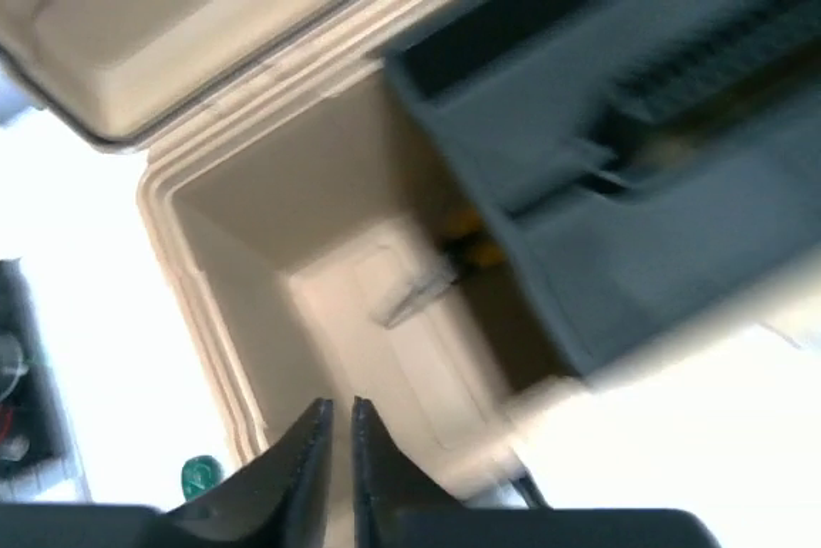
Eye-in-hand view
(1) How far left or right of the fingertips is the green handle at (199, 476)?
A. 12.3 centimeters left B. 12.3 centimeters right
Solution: A.
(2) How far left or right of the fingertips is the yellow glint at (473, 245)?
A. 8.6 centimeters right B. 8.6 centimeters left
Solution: A.
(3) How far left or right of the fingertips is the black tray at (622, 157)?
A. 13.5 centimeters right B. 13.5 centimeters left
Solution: A.
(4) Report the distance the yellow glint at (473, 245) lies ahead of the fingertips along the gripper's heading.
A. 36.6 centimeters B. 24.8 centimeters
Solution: B.
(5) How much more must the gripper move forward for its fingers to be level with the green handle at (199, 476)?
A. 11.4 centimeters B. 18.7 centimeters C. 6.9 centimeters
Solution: A.
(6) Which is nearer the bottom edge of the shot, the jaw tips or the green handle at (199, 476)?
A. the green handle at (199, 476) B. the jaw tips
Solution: A.
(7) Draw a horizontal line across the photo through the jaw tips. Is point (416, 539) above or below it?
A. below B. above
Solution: A.
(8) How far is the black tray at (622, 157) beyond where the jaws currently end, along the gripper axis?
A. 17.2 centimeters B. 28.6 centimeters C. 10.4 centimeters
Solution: A.
